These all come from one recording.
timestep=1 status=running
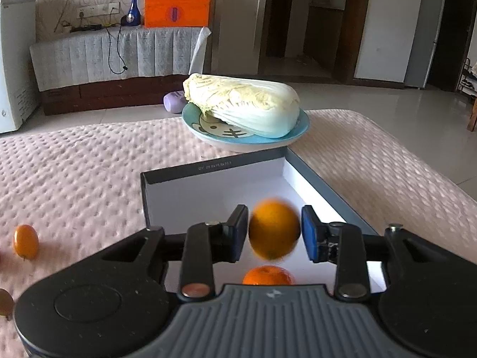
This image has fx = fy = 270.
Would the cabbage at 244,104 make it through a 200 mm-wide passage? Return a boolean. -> True
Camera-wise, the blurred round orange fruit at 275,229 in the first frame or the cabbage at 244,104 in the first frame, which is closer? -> blurred round orange fruit
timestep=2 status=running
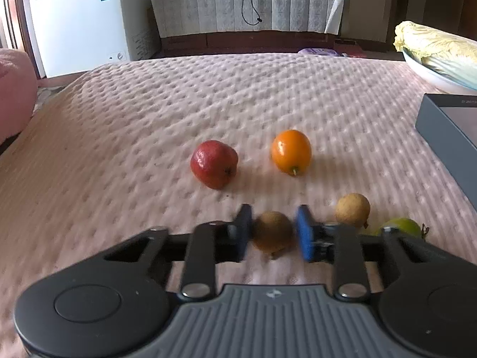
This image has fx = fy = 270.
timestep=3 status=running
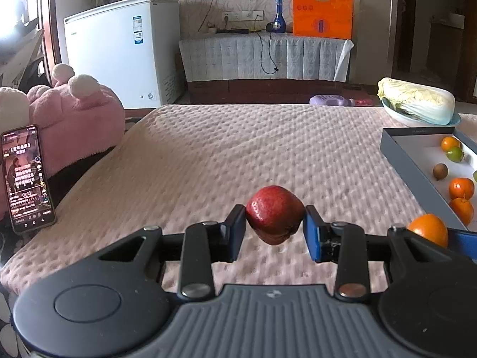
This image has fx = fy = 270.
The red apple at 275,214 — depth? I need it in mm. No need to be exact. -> 135
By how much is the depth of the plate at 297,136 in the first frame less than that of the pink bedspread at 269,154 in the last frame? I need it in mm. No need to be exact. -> 63
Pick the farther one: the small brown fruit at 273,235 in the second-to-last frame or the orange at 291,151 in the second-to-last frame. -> orange
